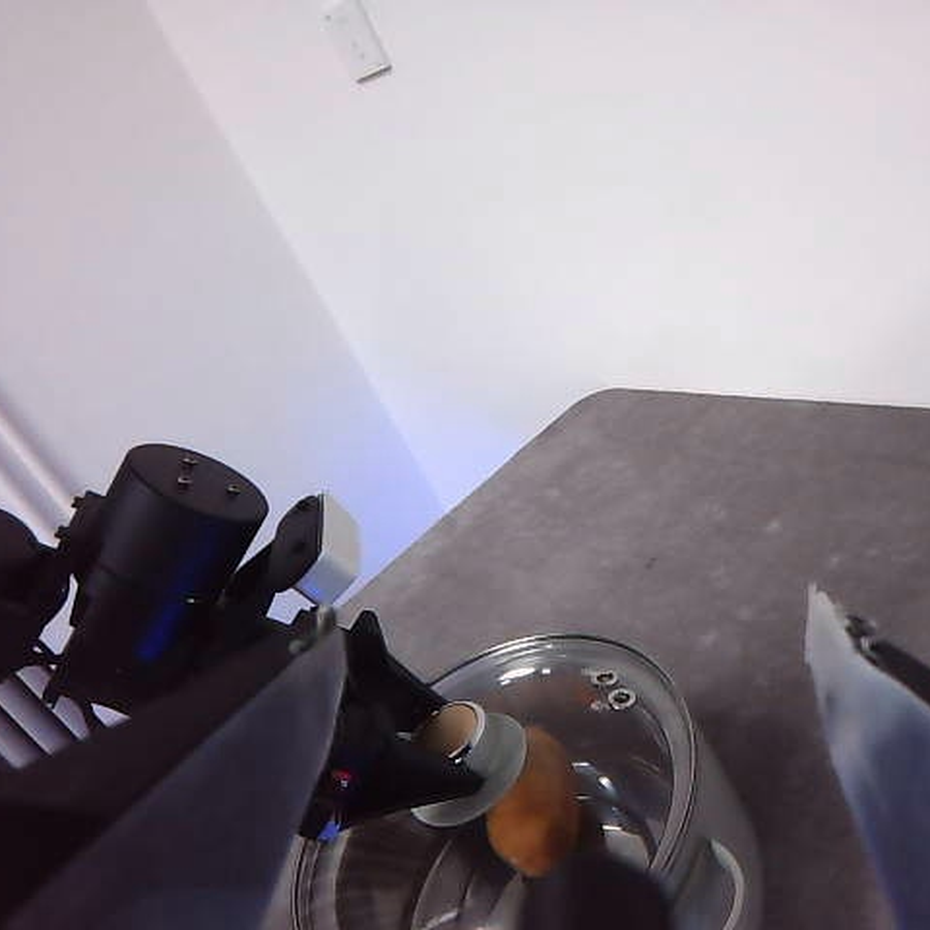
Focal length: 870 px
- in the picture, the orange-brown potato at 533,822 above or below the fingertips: Below
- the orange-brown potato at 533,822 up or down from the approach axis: Down
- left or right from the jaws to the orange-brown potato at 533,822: Left
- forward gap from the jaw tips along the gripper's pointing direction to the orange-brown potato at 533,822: 276 millimetres
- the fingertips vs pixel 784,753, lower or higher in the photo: Higher
